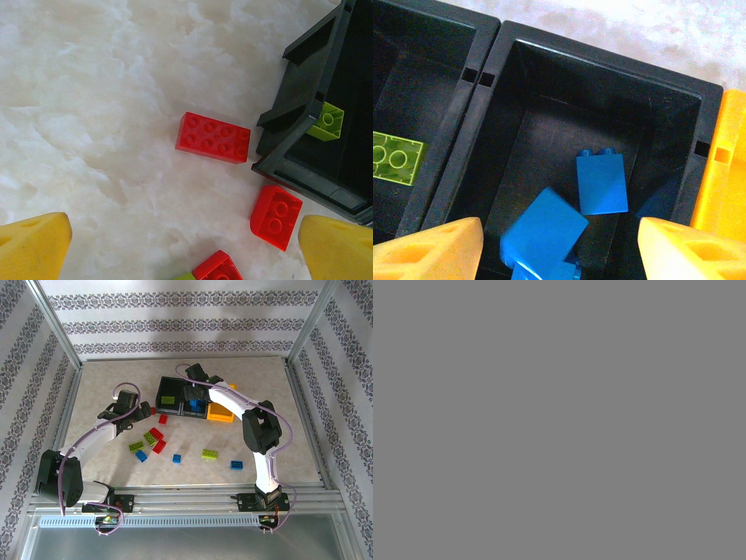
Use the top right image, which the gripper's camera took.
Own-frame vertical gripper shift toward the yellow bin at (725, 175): Up.
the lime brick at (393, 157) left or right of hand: Left.
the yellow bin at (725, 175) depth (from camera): 109mm.
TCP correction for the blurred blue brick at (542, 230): 10mm left, then 24mm down.
